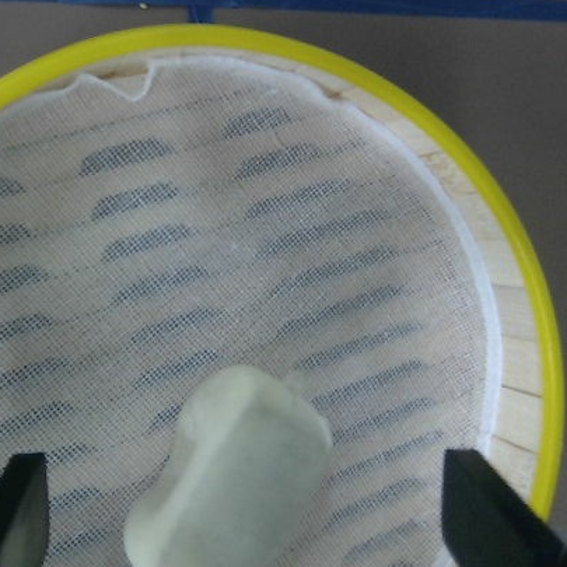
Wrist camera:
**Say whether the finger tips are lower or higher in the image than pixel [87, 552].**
The finger tips are higher in the image.

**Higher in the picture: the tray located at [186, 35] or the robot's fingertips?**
In the picture, the tray located at [186, 35] appears higher than the robot's fingertips.

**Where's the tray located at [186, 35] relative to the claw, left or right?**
Relative to the end effector, the tray located at [186, 35] falls on the left.

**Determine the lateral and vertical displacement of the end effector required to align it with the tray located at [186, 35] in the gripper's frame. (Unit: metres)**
To center the tray located at [186, 35] on the tool axis, the gripper moves 0.013 metres to the left and 0.110 metres up.

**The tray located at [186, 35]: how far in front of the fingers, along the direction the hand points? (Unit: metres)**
Projected onto the approach axis, the distance from the fingertips to the tray located at [186, 35] comes to 0.033 metres.

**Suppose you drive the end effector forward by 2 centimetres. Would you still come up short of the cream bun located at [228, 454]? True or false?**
true

